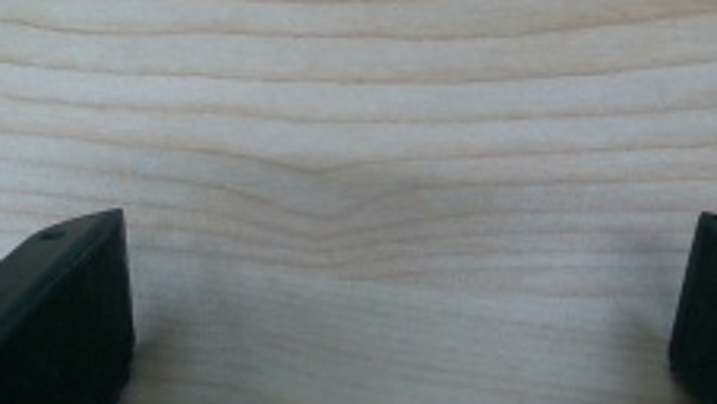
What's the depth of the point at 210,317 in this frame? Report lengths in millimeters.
Close to 105mm.
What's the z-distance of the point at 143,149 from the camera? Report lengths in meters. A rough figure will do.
It's roughly 0.12m from the lens.
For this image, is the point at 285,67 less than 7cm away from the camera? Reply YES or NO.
NO
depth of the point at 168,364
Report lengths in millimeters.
Around 101mm.
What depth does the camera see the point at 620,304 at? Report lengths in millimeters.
It's about 108mm away.
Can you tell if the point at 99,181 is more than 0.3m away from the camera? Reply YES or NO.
NO
